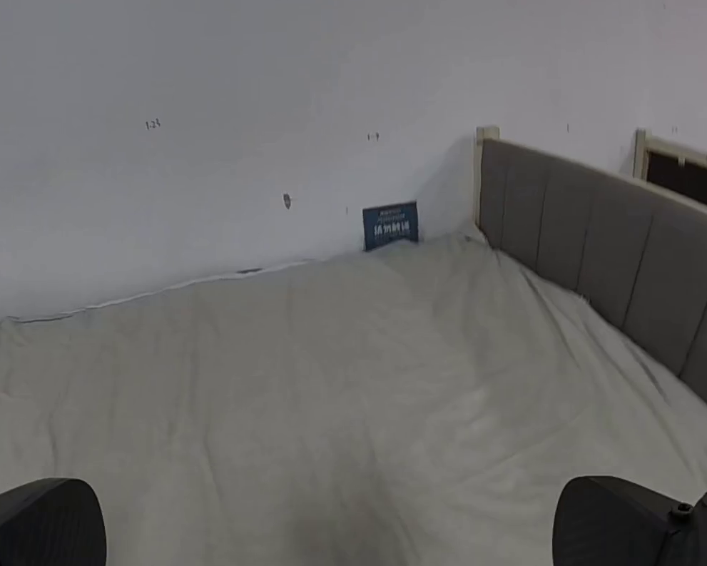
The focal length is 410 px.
(1) Which is the more faraway one, the surface at 358,300 or the surface at 233,525?
Solution: the surface at 358,300
(2) Along the viewing direction, how far away is the surface at 642,131?
Solution: 1334 millimetres
(3) Work out how far the surface at 228,228 is from the camera's viewpoint.
Solution: 1146 millimetres
(4) Is the separation between the surface at 180,204 and the camera under 1600 millimetres? Write 1 for yes and 0 for no.
Solution: 1
(5) The surface at 387,467 is how far from the camera?
Solution: 525 millimetres
(6) How much distance lies between the surface at 642,131 and the surface at 228,228, point to point?
Solution: 1645 millimetres
(7) Where along the depth axis is the surface at 361,458, counting from the camera?
Solution: 542 millimetres
